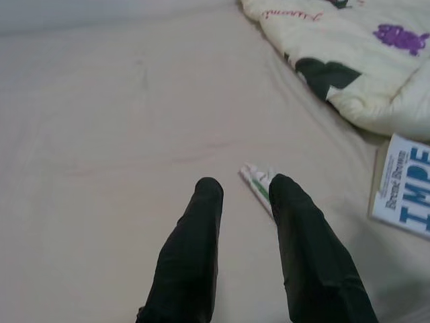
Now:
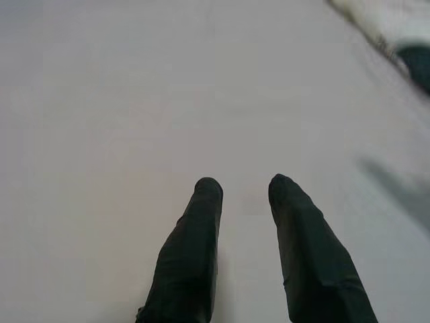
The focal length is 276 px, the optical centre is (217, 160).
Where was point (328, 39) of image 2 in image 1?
[232, 69]
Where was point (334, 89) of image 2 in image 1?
[239, 123]
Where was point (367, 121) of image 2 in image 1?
[262, 146]
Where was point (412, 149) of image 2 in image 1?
[292, 162]
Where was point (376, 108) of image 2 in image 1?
[269, 131]
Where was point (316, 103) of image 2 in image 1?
[225, 140]
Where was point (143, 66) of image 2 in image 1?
[92, 144]
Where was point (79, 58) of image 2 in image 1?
[40, 152]
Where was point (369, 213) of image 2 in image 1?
[263, 222]
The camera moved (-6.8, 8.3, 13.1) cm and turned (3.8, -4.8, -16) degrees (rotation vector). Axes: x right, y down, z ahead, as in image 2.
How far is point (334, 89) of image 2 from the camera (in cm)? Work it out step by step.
Match in image 1: (239, 123)
Lens distortion: small
With the camera's turn undone = (239, 123) rotated by (-3.8, 4.8, 16) degrees = (269, 152)
Disparity in x = 269 − 334 = -65 px
Pixels from centre = 269 − 217 = 52 px
Depth = (focal length × move right − pixels from centre × move ahead) / disparity = (276 × (-6.8) − 52 × 13.1) / (-65) = (-1876.8 − 681.2) / (-65) = -2558 / (-65) = 39.4 cm
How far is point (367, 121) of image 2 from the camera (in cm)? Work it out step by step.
Match in image 1: (262, 146)
Lens distortion: small
With the camera's turn undone = (262, 146) rotated by (-3.8, 4.8, 16) degrees = (285, 180)
Disparity in x = 285 − 367 = -82 px
Pixels from centre = 285 − 217 = 68 px
Depth = (focal length × move right − pixels from centre × move ahead) / disparity = (276 × (-6.8) − 68 × 13.1) / (-82) = (-1876.8 − 890.8) / (-82) = -2767.6 / (-82) = 33.8 cm
